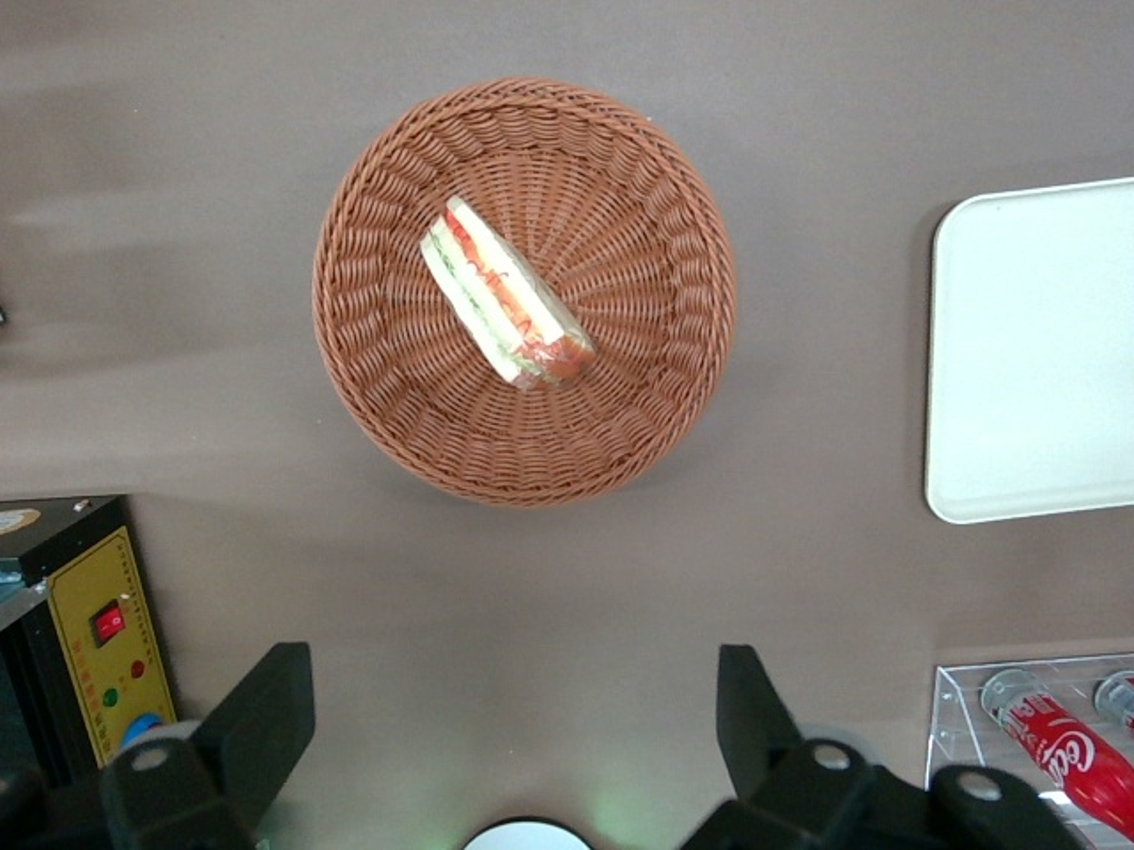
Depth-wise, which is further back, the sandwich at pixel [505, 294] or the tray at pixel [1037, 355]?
the tray
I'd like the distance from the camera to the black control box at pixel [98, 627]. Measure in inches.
20.4 inches
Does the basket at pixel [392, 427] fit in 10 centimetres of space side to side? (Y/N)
N
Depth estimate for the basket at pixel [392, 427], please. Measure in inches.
20.0 inches
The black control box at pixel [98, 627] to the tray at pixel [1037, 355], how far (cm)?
76.2 centimetres
